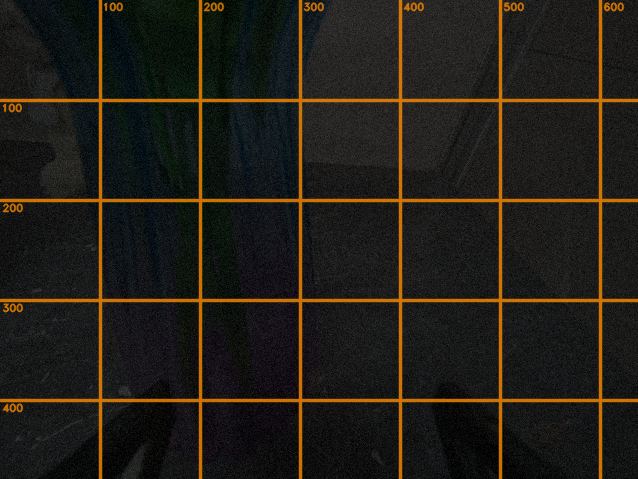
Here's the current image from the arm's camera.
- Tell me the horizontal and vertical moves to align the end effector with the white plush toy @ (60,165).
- Left by 270 mm / up by 26 mm.
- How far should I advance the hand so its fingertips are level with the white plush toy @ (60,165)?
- 227 mm.
